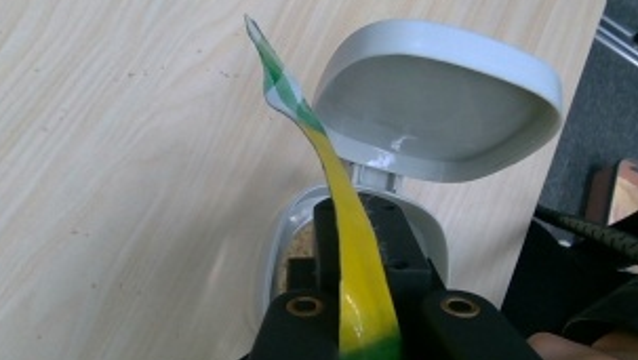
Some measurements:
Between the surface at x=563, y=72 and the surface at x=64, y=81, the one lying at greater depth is the surface at x=563, y=72.
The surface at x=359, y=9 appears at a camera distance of 33.5 centimetres.
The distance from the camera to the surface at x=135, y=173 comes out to 27.0 centimetres.
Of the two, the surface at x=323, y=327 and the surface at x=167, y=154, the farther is the surface at x=167, y=154.
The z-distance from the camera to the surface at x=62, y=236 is 25.2 centimetres.
